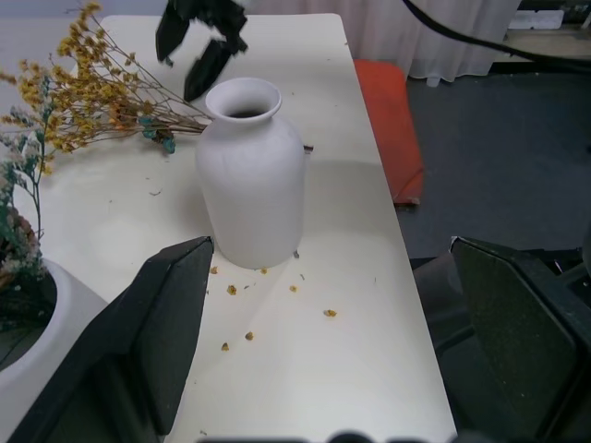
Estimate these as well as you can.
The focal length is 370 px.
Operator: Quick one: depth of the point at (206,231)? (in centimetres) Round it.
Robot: 33
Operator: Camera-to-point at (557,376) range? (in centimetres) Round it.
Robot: 6
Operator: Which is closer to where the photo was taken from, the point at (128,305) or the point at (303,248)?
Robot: point at (128,305)
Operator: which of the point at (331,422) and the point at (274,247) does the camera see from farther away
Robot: point at (274,247)
